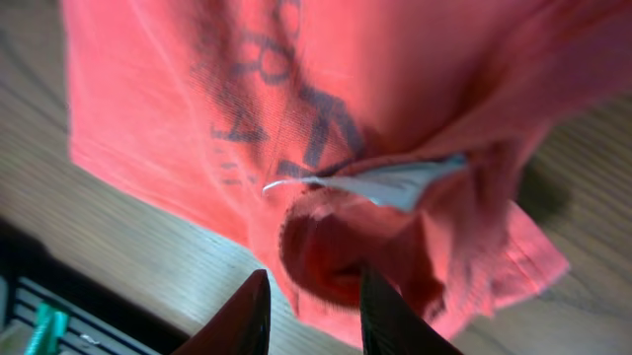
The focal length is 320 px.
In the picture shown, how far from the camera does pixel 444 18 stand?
0.131 m

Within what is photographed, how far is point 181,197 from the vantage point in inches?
7.82

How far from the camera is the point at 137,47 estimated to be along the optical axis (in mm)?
163

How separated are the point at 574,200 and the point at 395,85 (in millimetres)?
111

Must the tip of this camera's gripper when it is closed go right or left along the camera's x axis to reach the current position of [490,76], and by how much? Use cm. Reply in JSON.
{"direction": "right", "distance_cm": 7.5}

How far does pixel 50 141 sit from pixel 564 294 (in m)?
0.330

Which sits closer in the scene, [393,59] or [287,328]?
[393,59]

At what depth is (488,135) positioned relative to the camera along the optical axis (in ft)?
0.420

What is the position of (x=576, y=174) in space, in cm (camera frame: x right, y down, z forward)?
(12.9, -0.1, 15.6)

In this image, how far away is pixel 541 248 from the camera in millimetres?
152

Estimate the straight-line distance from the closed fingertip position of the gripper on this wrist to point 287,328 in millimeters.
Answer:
157

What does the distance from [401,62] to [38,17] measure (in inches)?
7.99

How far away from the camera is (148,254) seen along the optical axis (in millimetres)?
231

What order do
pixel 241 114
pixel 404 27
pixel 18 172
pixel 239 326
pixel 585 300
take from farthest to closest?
1. pixel 18 172
2. pixel 585 300
3. pixel 241 114
4. pixel 404 27
5. pixel 239 326

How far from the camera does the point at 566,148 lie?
0.152 meters

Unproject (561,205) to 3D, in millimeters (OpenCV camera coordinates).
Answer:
(127, 15, 162)

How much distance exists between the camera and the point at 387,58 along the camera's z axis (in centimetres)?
13.7

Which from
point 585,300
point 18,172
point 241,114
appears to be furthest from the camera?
point 18,172

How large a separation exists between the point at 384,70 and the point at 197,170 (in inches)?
4.55

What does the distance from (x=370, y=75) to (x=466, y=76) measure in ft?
0.135

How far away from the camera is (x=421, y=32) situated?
0.133 metres

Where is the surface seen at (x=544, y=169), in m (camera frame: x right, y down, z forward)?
(0.115, -0.003, 0.158)

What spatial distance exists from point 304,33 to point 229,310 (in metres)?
0.117

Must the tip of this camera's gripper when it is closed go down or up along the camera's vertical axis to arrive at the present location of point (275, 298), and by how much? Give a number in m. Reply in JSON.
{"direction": "down", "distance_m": 0.050}

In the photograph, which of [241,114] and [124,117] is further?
[124,117]

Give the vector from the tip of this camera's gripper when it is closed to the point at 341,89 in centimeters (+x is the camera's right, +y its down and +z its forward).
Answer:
(1.3, -7.4, 4.8)

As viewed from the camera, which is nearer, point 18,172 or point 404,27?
point 404,27
